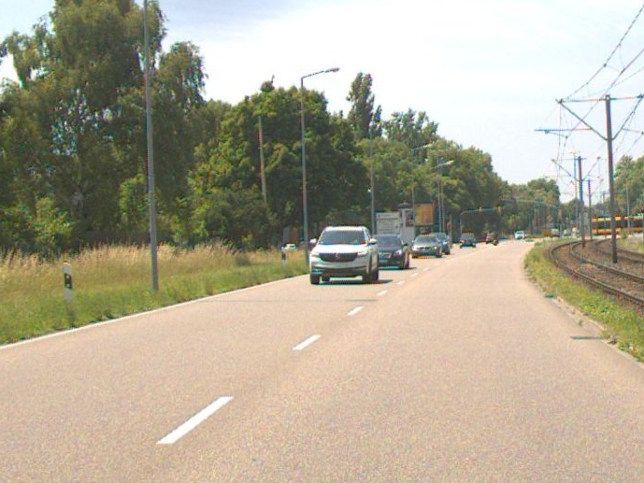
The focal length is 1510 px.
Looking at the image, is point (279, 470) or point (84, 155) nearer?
point (279, 470)

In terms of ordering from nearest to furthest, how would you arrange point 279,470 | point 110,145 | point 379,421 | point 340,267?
point 279,470
point 379,421
point 340,267
point 110,145

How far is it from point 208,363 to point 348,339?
419 cm

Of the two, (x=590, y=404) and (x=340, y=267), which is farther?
(x=340, y=267)

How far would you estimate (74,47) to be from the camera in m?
73.4

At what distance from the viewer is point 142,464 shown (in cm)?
1008

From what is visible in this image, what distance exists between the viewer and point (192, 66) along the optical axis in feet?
243

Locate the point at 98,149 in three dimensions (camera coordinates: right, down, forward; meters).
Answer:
(-10.13, -3.98, 70.22)

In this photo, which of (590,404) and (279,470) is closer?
(279,470)

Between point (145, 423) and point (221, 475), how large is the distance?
8.64 feet

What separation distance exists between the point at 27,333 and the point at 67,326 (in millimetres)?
2312

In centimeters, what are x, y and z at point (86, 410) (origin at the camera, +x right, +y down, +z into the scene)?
(-201, 138, 1324)

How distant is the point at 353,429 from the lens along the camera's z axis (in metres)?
11.7

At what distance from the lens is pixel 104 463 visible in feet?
33.1

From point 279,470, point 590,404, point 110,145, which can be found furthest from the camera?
point 110,145

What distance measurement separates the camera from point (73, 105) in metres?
75.5

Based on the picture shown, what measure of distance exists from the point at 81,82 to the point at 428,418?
60.5m

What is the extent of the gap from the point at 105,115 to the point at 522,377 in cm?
5726

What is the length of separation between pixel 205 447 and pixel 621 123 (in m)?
59.7

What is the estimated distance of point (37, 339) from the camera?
2342 cm

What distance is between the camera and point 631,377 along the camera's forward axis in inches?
601

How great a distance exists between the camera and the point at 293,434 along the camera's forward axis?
37.1 ft

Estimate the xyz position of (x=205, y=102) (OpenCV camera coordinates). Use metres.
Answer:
(-5.54, -6.36, 73.15)
